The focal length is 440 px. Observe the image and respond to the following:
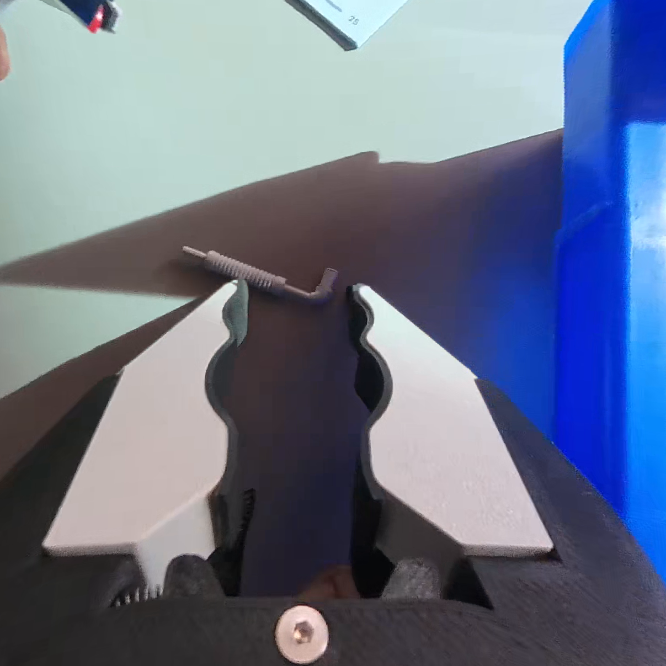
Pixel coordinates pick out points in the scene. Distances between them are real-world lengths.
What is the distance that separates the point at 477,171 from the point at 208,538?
14.9 cm

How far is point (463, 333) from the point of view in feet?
0.513

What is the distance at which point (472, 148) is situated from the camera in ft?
0.541

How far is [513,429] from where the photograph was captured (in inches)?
3.40

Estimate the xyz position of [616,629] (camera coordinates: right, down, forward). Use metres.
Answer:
(0.035, 0.037, 0.058)

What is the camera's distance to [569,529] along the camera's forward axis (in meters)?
0.070

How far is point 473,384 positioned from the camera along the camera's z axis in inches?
3.81

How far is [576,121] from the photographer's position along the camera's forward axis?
0.131 meters

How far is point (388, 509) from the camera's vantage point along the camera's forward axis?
7.1cm

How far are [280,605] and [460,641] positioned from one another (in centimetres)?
2.1

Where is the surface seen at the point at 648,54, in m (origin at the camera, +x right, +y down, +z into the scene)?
(0.078, -0.069, 0.115)

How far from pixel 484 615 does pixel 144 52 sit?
0.203 metres

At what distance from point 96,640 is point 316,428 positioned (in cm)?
10.5

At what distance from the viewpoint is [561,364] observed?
124mm

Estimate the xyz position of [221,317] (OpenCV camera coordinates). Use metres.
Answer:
(-0.029, -0.004, 0.112)

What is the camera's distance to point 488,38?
6.71 inches
